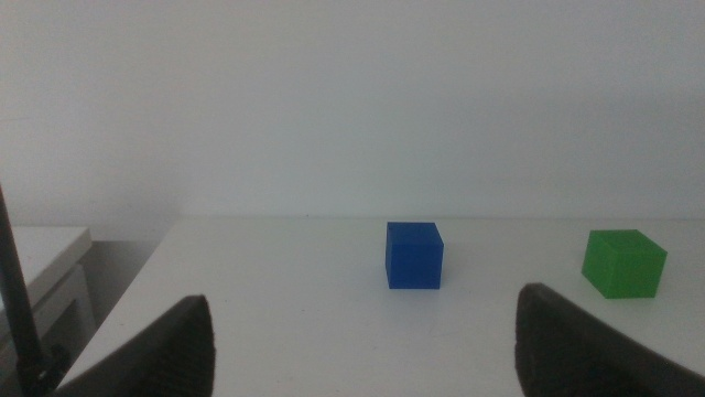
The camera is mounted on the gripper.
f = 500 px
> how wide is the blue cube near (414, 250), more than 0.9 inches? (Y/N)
Y
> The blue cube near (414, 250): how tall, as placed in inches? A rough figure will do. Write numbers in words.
Two inches
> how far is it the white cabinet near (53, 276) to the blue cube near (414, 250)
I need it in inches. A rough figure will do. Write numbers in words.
Sixteen inches
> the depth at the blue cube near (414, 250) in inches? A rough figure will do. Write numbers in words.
Nineteen inches
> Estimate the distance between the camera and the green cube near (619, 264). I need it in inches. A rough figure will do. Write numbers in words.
Nineteen inches
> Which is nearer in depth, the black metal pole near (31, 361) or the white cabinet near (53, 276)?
The black metal pole
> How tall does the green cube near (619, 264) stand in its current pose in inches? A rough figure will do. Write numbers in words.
Two inches
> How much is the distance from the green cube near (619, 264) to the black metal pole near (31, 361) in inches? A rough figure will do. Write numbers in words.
Twenty-two inches
